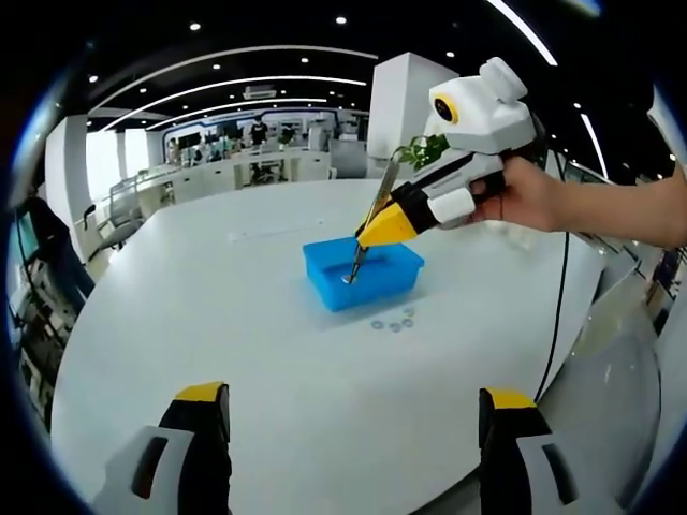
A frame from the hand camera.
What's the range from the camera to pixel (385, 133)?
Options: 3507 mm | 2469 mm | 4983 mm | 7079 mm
2469 mm
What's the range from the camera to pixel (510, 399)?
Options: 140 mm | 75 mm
75 mm
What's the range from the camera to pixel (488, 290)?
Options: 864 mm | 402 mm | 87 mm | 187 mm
402 mm
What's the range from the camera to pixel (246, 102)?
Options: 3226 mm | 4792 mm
3226 mm
